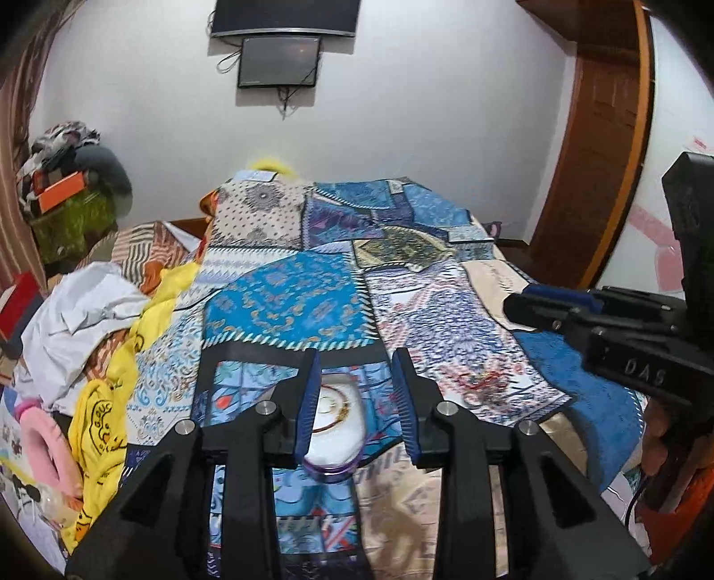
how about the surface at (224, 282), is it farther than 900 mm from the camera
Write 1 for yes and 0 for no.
0
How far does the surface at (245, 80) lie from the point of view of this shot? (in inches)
about 38.2 in
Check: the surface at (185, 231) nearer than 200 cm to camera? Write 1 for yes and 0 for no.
1
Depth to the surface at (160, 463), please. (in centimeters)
about 4.8 cm
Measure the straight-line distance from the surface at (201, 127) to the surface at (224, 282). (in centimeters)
about 117.5 cm
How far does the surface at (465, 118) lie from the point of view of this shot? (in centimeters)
about 140.1 cm
